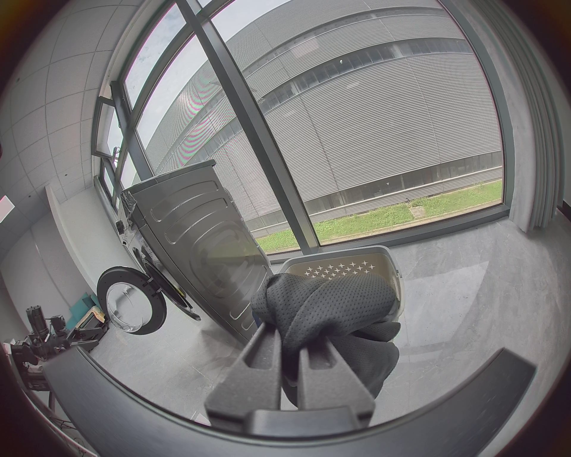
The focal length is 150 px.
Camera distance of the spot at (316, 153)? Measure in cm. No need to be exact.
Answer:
81 centimetres.
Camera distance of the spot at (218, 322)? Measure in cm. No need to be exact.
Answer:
48 centimetres.
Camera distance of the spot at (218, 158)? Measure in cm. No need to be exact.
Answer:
101 centimetres.
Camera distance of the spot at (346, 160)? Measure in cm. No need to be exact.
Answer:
77 centimetres.
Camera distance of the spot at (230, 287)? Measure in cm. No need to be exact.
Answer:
56 centimetres.
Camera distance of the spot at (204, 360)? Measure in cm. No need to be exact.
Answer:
64 centimetres.
